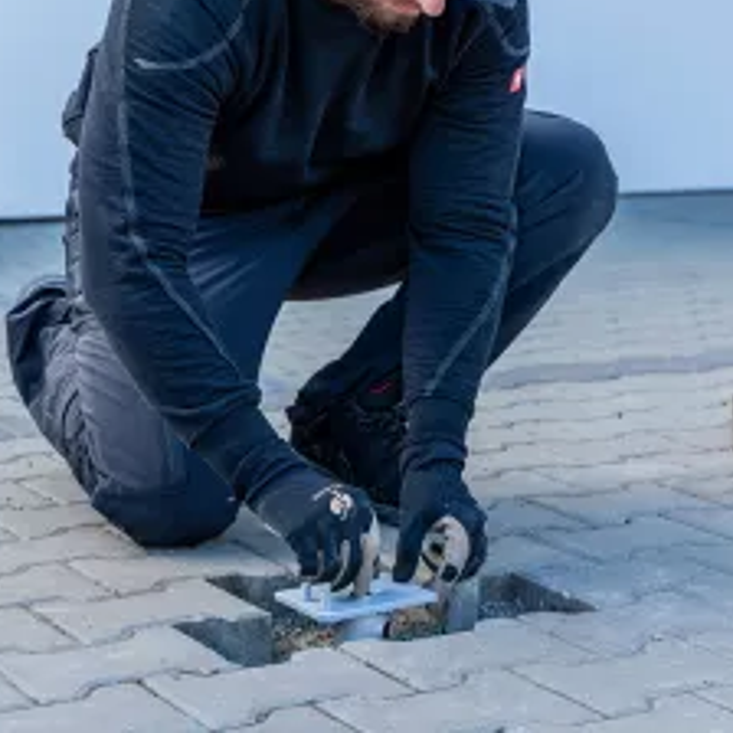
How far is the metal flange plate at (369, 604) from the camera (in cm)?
307.6
